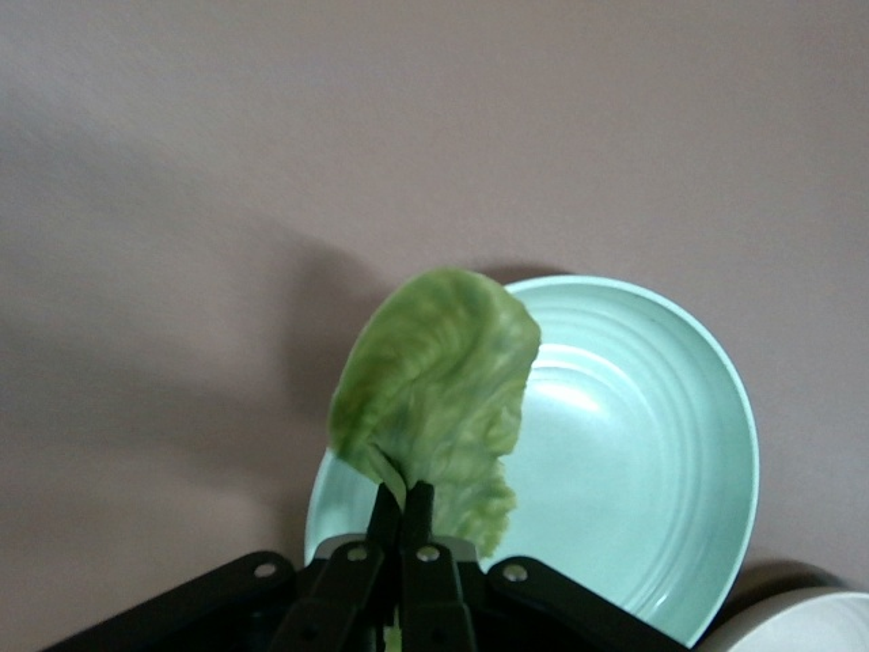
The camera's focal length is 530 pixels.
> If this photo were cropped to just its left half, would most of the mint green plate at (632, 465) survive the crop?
no
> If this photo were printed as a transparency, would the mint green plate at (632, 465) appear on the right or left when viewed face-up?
right
